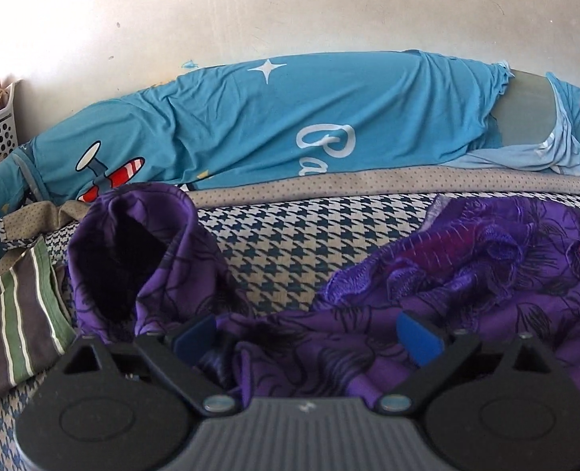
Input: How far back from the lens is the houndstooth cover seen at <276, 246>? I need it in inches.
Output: 12.2
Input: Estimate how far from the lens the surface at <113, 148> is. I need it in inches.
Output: 16.2
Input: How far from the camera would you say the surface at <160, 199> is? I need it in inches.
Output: 8.9
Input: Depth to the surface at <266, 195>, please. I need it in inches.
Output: 15.0
